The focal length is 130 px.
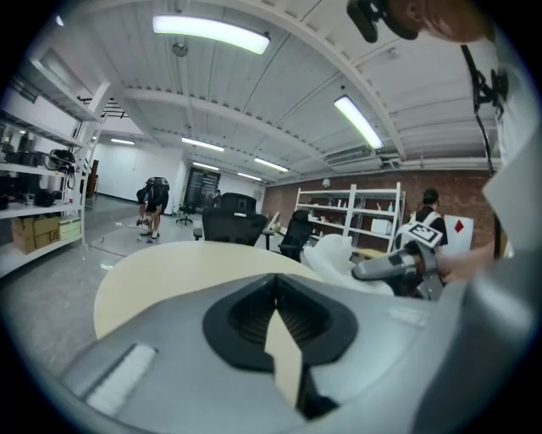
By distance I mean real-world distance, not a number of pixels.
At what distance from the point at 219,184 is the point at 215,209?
3.79 meters

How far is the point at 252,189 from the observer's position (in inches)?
179.12

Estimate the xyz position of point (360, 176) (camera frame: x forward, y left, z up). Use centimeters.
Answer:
(257.0, -204.8, 87.2)

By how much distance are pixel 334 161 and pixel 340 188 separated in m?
0.75

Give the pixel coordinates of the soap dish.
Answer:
(332, 253)

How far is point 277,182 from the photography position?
4.63 metres

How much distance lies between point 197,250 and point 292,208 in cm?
379.8

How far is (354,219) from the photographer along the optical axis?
2.52 metres

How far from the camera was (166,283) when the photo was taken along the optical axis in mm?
292

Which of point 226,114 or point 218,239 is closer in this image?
point 218,239

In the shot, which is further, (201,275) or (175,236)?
(175,236)

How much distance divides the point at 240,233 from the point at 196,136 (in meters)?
3.39

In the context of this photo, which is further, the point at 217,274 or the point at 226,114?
the point at 226,114

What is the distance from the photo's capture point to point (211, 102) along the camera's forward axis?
1.56 m

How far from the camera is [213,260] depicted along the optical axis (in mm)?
542

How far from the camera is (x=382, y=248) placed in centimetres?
193.0

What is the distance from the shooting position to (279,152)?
3.15 metres

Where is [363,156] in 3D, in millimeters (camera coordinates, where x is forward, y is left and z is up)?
(2000, -1734, 1098)
